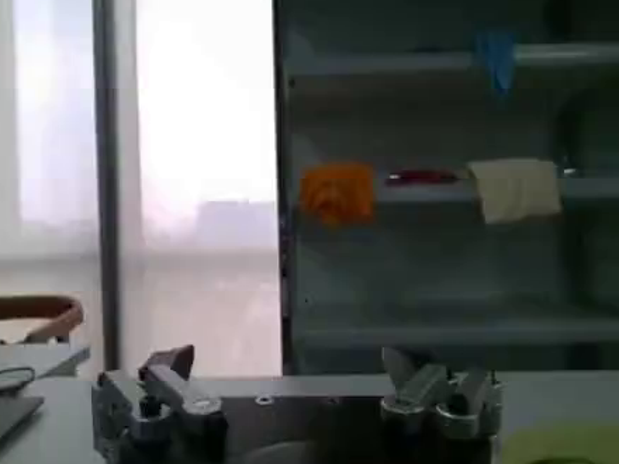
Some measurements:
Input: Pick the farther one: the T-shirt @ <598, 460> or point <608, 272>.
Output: Point <608, 272>.
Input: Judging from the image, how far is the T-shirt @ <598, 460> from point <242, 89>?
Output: 163 centimeters.
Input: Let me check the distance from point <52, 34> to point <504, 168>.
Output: 174 centimeters.
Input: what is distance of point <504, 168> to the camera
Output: 122 centimeters.
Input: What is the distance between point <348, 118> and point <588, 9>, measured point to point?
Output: 80 centimeters.
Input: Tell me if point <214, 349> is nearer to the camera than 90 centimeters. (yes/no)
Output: No.
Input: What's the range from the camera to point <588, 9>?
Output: 155 centimeters.
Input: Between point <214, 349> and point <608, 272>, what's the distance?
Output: 135 centimeters.
